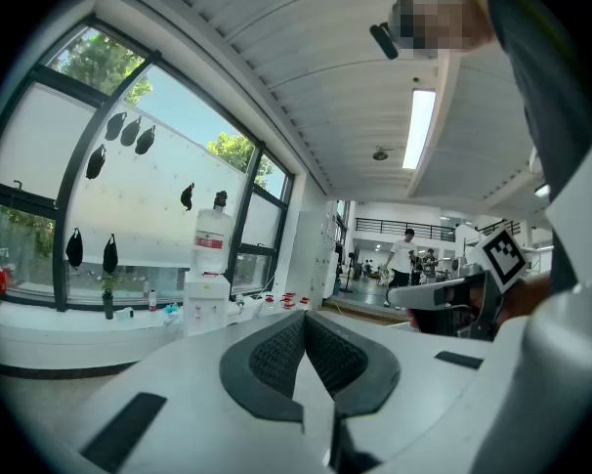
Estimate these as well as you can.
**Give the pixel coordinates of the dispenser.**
(209, 284)

